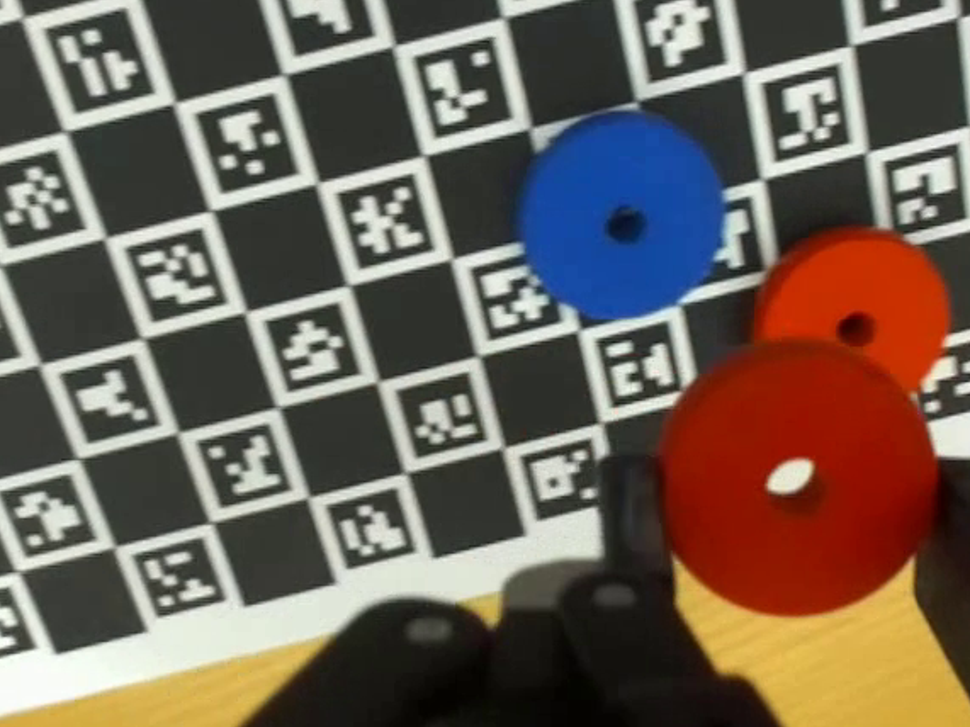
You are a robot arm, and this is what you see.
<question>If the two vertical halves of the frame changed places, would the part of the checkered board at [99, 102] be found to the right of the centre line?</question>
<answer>yes</answer>
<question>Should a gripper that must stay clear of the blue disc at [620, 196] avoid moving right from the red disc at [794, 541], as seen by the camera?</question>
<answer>no</answer>
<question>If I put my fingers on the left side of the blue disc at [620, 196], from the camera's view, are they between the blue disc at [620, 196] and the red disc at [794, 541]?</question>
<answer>no</answer>
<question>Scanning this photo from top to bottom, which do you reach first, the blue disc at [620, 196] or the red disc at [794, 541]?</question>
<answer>the blue disc</answer>
